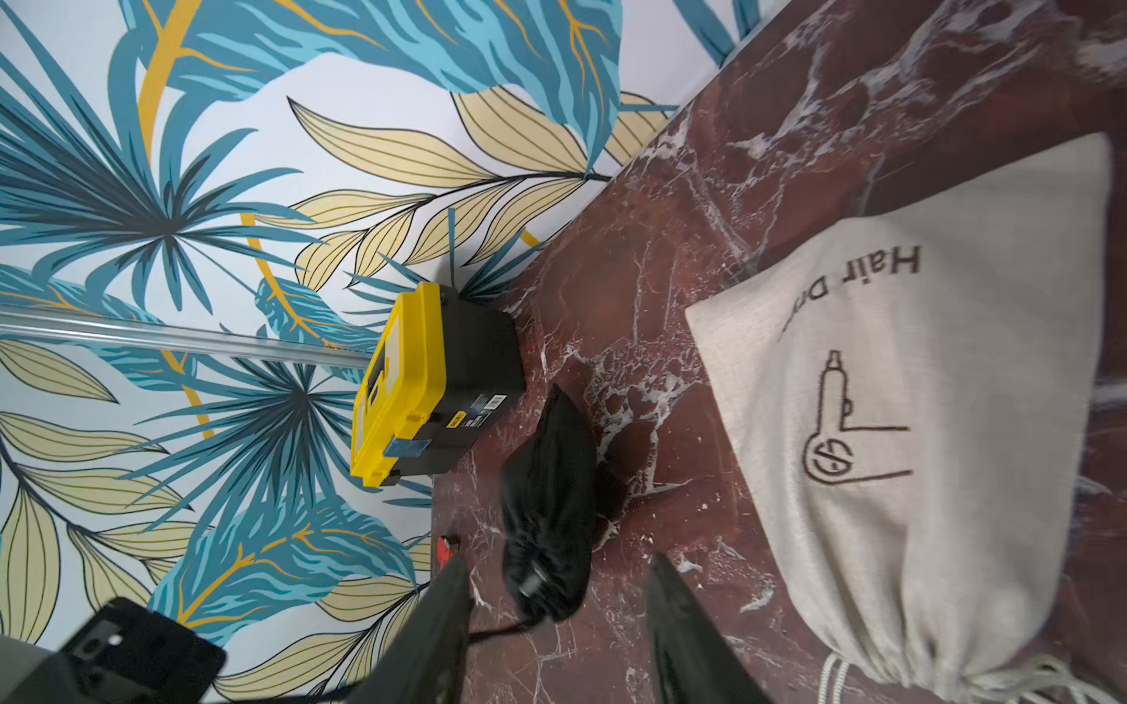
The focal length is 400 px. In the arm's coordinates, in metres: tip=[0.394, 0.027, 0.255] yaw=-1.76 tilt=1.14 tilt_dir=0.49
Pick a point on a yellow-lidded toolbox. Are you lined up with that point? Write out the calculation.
Yellow-lidded toolbox: at (414, 389)
Where the gripper would land if lowered straight down: (845, 532)
Offset right in the image ≈ -0.415 m
Offset up in the image ≈ 0.125 m
Image right, in the arm's axes = (cos(yaw), sin(yaw)) = (cos(-1.76), sin(-1.76)) = (-0.188, -0.982)
Image up, in the arm's axes = (-sin(yaw), cos(yaw)) = (0.982, -0.188)
Move = offset right × image right + offset up × image up = -0.415 × (-0.188, -0.982) + 0.125 × (0.982, -0.188) = (0.201, 0.384) m
Goal = tip + move = (0.394, 0.027) + (0.201, 0.384) = (0.595, 0.411) m
Length of the move = √(0.201² + 0.384²) = 0.433 m
Lined up (within 0.02 m)? 0.433 ≥ 0.02, so no
